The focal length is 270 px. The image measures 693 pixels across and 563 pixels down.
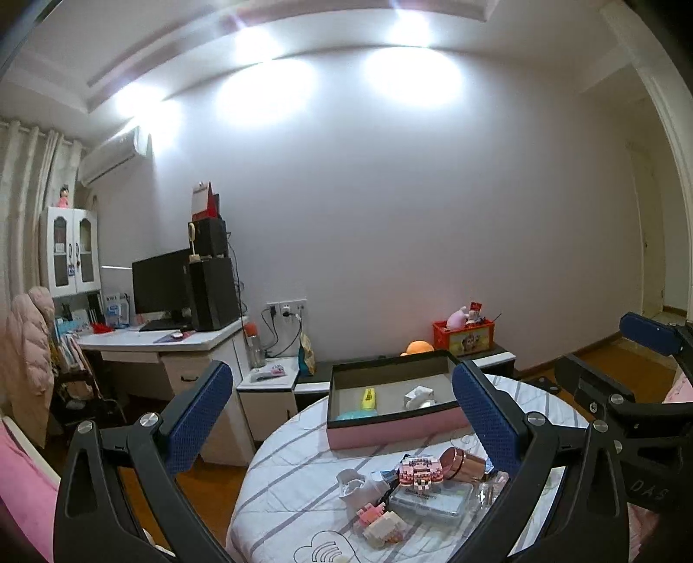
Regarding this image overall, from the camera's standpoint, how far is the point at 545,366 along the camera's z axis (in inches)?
59.17

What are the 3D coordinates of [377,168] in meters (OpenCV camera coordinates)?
(0.220, -0.675, 1.438)

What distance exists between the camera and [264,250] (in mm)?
1503

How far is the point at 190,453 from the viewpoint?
0.07 meters

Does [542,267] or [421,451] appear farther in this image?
[542,267]

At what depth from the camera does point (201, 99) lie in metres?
1.42

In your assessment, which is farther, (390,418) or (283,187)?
(283,187)

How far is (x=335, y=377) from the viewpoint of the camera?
1.911 ft

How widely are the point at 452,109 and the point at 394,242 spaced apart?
1034 millimetres

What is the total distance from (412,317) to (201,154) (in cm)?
172.4

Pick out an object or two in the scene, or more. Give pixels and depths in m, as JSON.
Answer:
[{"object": "pink brick toy", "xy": [419, 469], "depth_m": 0.240}, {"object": "white charger", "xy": [418, 396], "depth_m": 0.413}, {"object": "round table", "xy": [303, 467], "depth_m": 0.324}, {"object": "copper cup", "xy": [461, 464], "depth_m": 0.239}, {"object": "yellow marker", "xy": [369, 397], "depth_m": 0.498}, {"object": "pink tray", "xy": [389, 426], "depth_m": 0.363}]

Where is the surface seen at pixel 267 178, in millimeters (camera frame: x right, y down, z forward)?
(-435, -636, 1463)

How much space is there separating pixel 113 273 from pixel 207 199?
1243mm

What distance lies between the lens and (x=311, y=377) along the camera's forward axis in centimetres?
133.4

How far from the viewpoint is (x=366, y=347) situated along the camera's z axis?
1.54 metres

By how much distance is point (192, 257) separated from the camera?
1.19 meters

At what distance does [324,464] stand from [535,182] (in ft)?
6.63

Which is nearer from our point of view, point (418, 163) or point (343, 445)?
point (343, 445)
